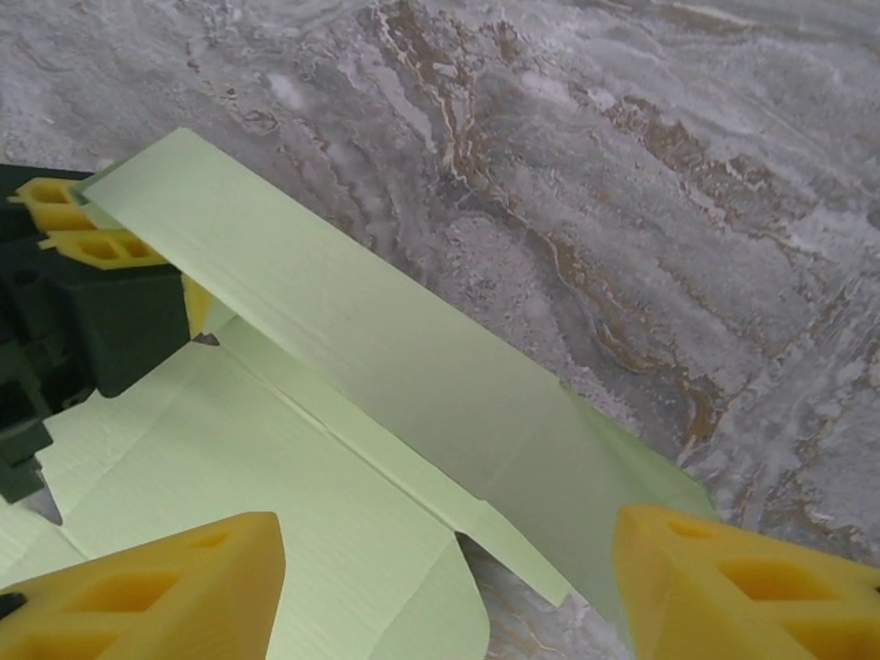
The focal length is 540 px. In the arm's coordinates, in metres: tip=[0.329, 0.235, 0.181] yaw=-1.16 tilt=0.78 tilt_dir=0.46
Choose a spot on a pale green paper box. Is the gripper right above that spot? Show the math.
Pale green paper box: at (477, 426)
Where the gripper would land: (466, 525)
Gap right in the picture ≈ 0.007 m
Gap up in the picture ≈ 0.023 m
Picture right, in the arm's axes = (cos(yaw), sin(yaw)) = (cos(-1.16), sin(-1.16)) = (0.399, -0.917)
Picture up, in the arm's axes = (-sin(yaw), cos(yaw)) = (0.917, 0.399)
Move = gap right * picture right + gap up * picture up = 0.007 * (0.399, -0.917) + 0.023 * (0.917, 0.399) = (0.024, 0.003) m
New position = tip + move = (0.329, 0.235) + (0.024, 0.003) = (0.353, 0.238) m
Distance to move = sqrt(0.024^2 + 0.003^2) = 0.024 m
Lined up (within 0.02 m)? 0.024 >= 0.02, so no
